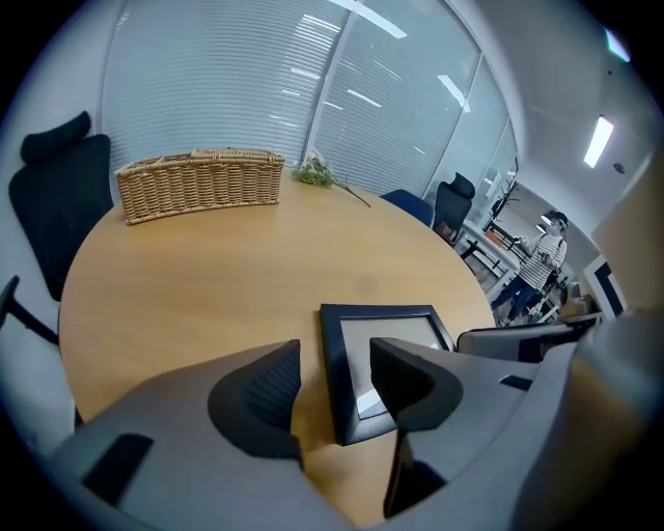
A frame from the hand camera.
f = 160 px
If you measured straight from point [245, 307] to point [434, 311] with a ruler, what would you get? 21.2 cm
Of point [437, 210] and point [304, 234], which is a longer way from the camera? Point [437, 210]
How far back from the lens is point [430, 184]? 113.1 cm
